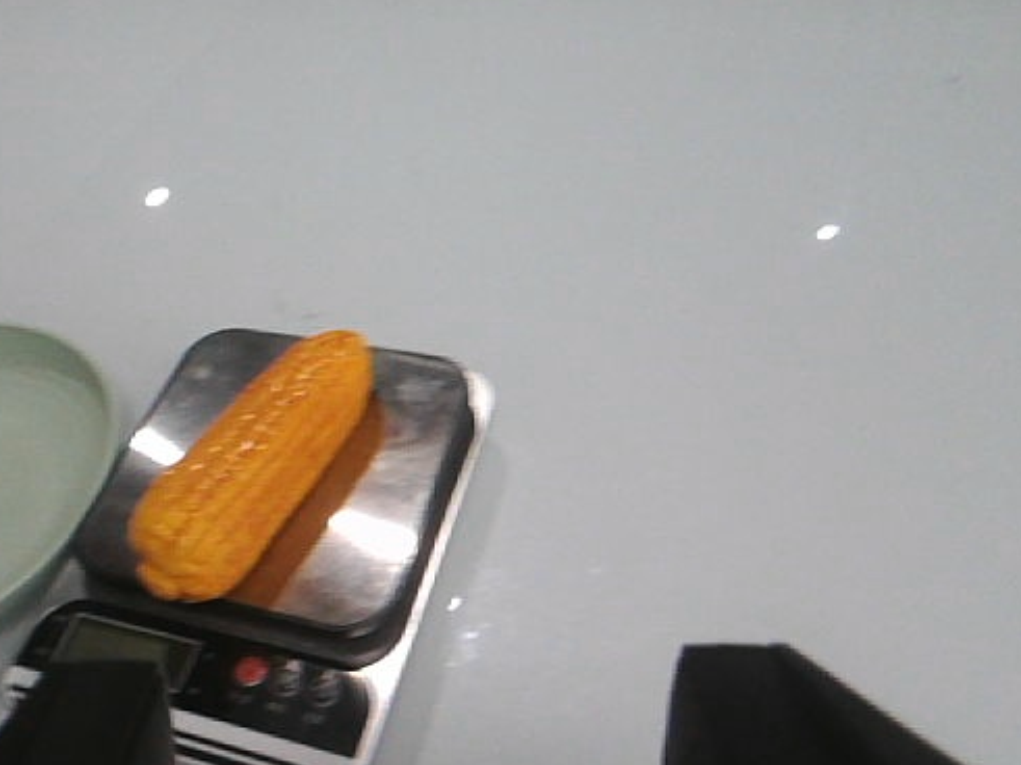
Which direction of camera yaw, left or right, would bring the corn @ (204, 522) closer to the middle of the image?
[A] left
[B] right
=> [A] left
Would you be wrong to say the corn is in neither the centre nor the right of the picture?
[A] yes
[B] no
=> [B] no
